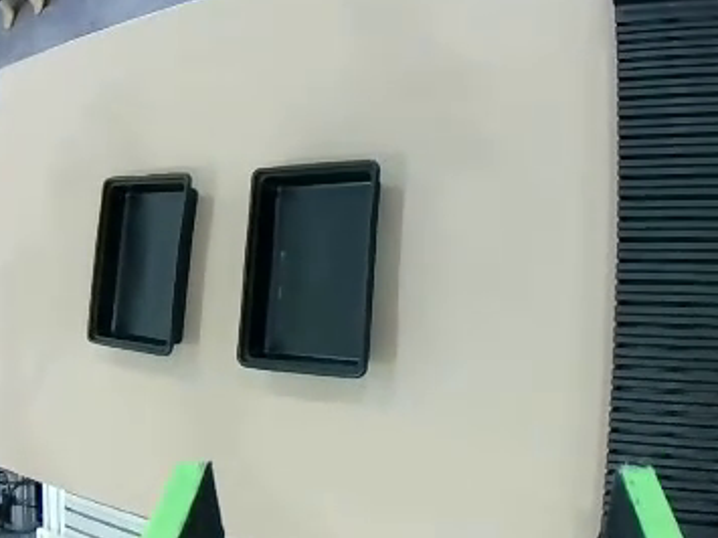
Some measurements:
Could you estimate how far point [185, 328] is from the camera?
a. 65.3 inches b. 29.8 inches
b

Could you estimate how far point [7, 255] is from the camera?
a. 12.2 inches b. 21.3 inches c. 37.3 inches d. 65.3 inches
c

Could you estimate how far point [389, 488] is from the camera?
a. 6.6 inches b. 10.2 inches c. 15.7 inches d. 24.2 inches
d

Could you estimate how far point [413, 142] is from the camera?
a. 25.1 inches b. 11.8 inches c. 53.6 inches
a

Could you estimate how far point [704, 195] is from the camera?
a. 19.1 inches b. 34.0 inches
a

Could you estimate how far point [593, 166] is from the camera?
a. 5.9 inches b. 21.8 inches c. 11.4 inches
b

